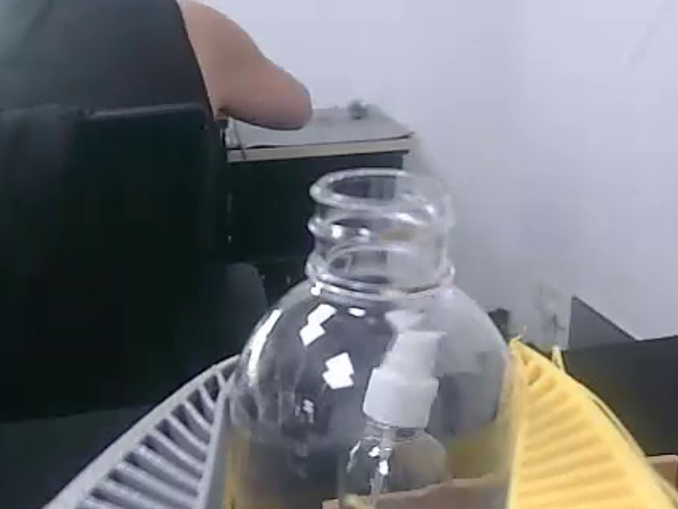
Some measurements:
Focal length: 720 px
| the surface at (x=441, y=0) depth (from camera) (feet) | 6.0 |
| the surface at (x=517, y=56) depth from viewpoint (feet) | 5.3 |
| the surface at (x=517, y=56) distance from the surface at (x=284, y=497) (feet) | 5.4 |
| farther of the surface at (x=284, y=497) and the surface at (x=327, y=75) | surface at (x=327, y=75) |
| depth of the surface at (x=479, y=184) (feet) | 6.0 |
